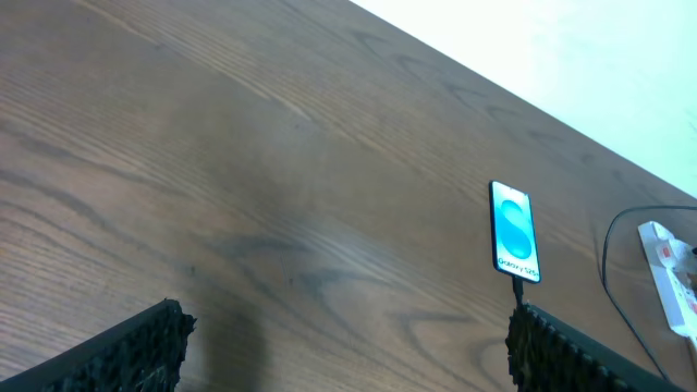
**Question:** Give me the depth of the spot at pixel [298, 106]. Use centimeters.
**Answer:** It's 49.0 cm away.

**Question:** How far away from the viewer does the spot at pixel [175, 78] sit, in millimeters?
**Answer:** Its depth is about 433 mm.

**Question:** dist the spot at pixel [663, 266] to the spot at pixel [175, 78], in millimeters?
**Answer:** Around 813 mm.

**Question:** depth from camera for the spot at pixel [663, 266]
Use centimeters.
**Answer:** That's 59.9 cm.

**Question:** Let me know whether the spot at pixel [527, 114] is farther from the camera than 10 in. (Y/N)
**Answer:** Y.

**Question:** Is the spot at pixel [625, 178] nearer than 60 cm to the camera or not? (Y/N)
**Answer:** N.

